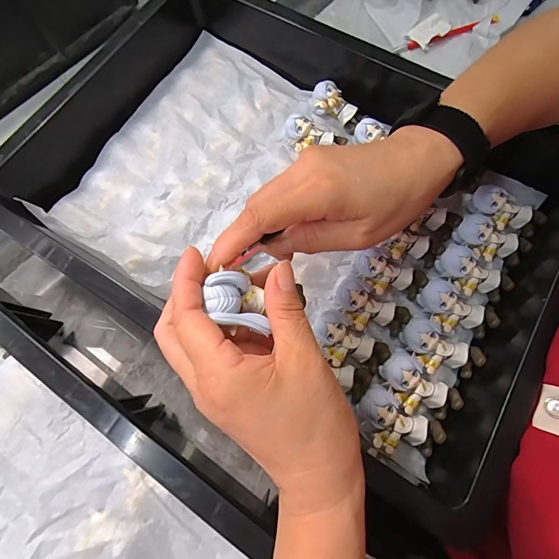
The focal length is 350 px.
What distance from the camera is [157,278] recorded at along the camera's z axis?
0.33m

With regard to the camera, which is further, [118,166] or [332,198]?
[118,166]

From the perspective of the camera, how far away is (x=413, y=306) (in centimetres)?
30.2

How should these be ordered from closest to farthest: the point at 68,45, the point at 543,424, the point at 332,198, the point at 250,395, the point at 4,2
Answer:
the point at 250,395, the point at 332,198, the point at 543,424, the point at 4,2, the point at 68,45

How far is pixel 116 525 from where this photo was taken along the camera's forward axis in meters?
0.28

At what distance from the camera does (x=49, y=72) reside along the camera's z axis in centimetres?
41.3

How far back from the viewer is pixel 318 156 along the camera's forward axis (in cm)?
18.9

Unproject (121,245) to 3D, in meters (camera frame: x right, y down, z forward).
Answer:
(-0.146, -0.034, 0.329)

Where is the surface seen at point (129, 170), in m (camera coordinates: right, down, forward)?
(-0.150, -0.111, 0.347)

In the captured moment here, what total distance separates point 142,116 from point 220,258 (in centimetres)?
25.7

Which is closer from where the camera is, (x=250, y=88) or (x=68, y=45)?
(x=250, y=88)

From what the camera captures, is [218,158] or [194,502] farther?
[218,158]

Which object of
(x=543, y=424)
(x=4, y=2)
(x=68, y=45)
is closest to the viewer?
(x=543, y=424)

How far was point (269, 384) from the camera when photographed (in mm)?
160

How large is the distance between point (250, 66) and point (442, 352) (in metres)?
0.35

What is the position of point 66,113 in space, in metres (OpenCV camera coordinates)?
(-0.193, -0.153, 0.314)

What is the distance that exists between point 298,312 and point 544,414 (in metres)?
0.17

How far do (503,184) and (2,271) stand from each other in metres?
0.50

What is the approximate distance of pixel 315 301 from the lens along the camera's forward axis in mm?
308

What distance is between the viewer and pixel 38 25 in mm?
374

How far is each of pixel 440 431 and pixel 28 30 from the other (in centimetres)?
56.3

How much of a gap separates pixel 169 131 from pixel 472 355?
1.154 ft

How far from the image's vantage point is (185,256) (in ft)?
0.63
